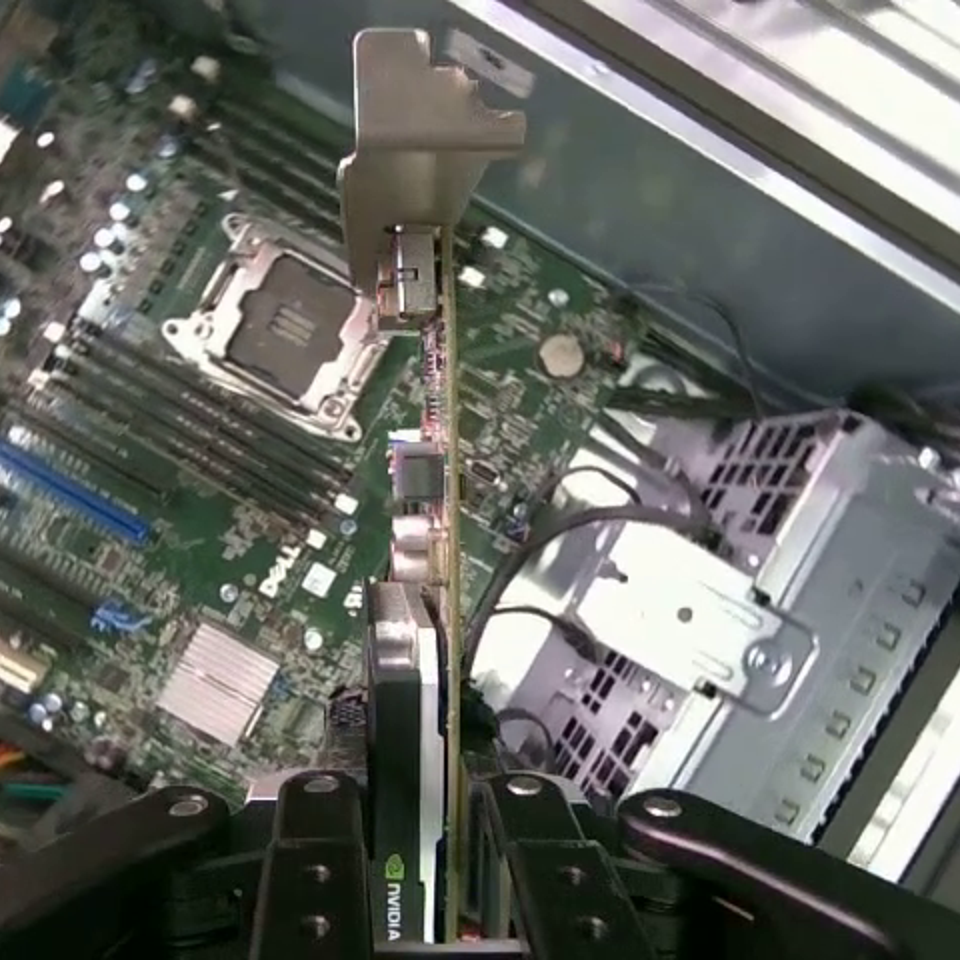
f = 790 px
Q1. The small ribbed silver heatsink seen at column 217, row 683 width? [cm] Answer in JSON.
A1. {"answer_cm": 4.2}

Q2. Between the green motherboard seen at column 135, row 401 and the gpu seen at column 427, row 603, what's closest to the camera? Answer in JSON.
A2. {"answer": "gpu"}

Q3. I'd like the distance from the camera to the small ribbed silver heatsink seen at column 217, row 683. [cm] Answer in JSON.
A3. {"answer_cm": 35.6}

